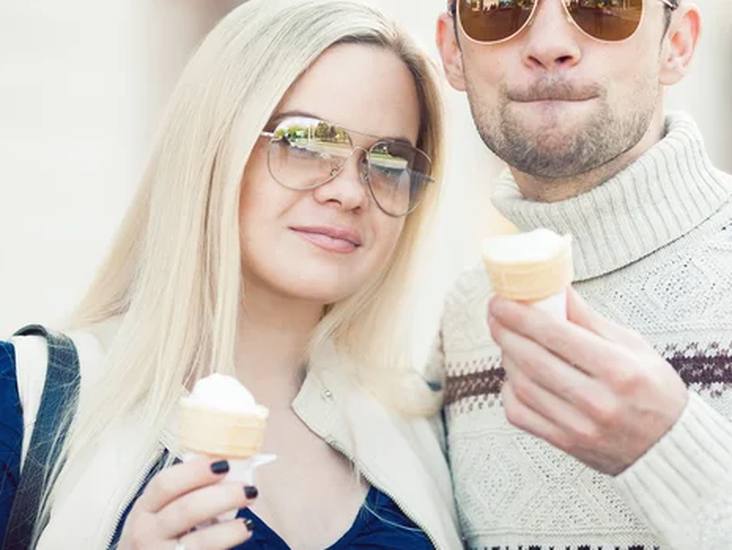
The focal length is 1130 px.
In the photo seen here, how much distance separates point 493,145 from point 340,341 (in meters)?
0.79

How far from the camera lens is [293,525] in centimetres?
277

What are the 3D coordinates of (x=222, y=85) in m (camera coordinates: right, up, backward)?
(-0.37, 0.49, -2.92)

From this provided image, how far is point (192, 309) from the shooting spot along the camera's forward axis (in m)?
2.92

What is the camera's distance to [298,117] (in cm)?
289

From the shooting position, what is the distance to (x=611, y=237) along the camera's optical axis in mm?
2840

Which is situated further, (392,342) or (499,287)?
(392,342)

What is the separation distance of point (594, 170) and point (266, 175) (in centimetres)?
84

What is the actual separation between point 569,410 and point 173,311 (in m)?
1.15

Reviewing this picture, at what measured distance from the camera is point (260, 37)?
292 cm

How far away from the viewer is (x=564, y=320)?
2.14 metres

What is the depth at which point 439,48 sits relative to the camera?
3.25 meters

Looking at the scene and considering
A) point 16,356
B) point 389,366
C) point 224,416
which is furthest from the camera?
point 389,366

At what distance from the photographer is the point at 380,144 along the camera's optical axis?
9.73 ft

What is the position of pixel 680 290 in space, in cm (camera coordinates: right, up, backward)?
(77, -4, -275)

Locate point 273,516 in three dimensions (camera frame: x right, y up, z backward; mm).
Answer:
(-226, -586, -2755)

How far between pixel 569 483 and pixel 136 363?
1.11 metres

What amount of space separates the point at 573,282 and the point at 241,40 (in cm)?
107

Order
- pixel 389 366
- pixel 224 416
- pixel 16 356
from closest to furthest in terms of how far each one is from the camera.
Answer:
pixel 224 416
pixel 16 356
pixel 389 366

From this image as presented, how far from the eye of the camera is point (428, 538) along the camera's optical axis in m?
2.83

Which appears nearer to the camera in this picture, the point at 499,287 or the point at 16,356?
the point at 499,287

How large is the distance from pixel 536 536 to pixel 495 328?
774mm

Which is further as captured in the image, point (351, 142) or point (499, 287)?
point (351, 142)
